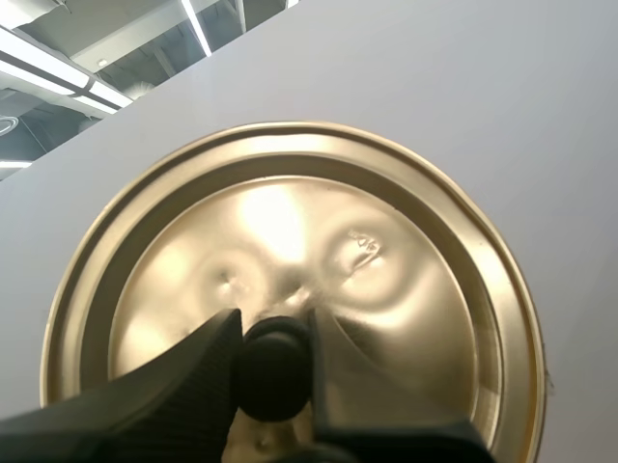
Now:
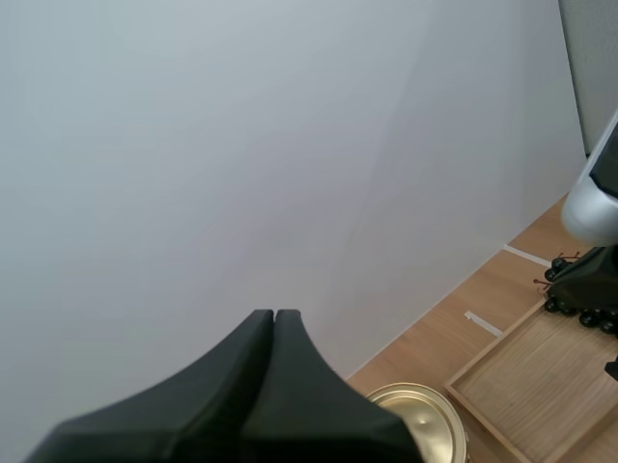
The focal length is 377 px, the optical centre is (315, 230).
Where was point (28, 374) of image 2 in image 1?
out of view
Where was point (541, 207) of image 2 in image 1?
out of view
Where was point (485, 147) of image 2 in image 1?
out of view
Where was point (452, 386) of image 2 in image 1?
out of view
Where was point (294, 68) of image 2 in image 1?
[496, 203]
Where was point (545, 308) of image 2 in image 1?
out of view
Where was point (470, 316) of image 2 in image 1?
out of view
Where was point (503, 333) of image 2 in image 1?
out of view
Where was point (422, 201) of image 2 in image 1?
out of view
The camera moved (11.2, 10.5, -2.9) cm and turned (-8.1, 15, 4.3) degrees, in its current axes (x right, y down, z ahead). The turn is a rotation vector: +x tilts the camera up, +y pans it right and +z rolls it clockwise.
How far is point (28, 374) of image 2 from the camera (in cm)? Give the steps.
Match in image 1: out of view, so can't triangulate
Estimated depth ≈ 45.8 cm
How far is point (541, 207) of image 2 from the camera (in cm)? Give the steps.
Match in image 1: out of view, so can't triangulate
Estimated depth ≈ 75.2 cm
